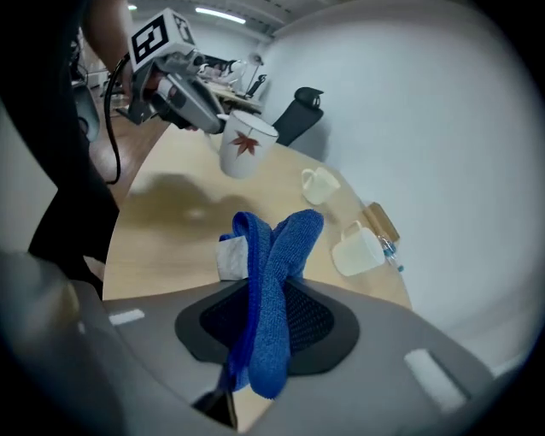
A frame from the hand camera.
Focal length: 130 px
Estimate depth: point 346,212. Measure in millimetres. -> 498 mm
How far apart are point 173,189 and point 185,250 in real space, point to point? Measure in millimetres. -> 120 mm
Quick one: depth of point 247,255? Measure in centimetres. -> 9.9 cm
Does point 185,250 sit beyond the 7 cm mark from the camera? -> Yes
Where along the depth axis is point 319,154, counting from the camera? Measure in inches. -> 40.2 in
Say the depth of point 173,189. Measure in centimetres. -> 19.7 cm
